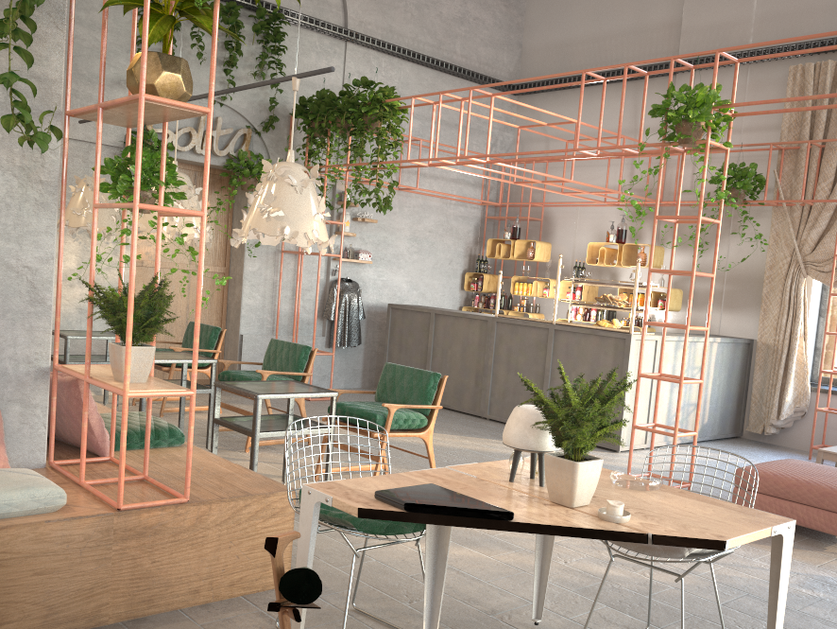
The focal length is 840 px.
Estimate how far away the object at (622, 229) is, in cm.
1102.5
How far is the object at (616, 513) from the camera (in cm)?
291.4
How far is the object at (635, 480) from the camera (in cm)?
344.3
